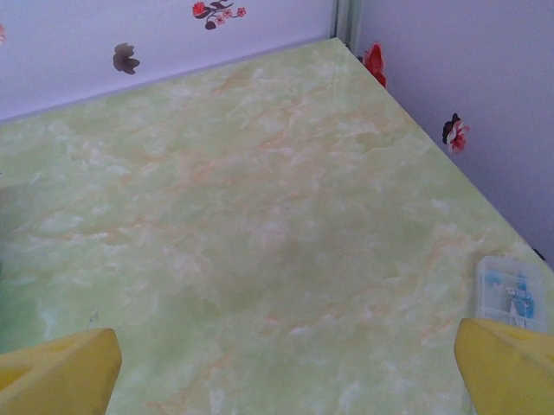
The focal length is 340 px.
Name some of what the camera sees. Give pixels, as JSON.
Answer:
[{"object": "small clear plastic packet", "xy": [509, 292]}]

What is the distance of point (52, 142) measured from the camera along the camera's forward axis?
390mm

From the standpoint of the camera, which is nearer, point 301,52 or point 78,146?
point 78,146

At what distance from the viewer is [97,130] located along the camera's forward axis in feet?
1.306

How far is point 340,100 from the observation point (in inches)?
15.95

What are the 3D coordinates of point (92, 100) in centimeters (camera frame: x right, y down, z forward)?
(-24.1, -13.8, 43.0)

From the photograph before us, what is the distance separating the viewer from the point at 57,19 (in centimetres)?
38.3

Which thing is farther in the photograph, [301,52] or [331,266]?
[301,52]

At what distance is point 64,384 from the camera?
72mm

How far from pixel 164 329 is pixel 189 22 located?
0.380m

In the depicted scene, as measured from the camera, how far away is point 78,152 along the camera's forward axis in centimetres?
37.7

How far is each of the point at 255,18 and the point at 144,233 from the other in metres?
0.336

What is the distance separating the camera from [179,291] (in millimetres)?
277

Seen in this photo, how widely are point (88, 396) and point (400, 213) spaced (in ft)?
0.925

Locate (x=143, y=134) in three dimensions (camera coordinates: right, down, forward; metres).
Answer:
(-0.158, -0.085, 0.389)

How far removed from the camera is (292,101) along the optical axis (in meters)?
0.408

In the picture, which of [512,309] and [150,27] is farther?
[150,27]

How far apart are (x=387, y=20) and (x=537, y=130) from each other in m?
0.236
